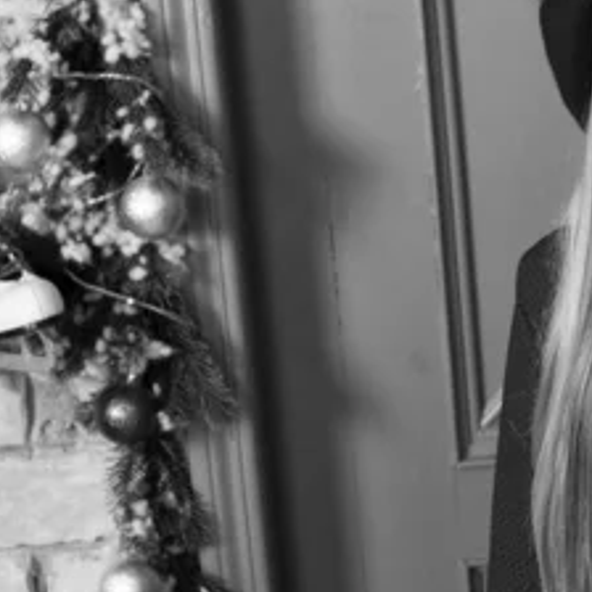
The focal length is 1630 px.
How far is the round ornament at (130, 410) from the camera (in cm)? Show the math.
Edges: (94, 414), (158, 414)
Real span ≈ 6.8 cm
Apparent span = 158 - 94 = 64 px
Depth = focal length * real span / apparent span = 1630 * 6.8 / 64 = 173.2 cm
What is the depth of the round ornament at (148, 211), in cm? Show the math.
Edges: (118, 207), (185, 207)
Real span ≈ 7.1 cm
Apparent span = 185 - 118 = 67 px
Depth = focal length * real span / apparent span = 1630 * 7.1 / 67 = 172.7 cm
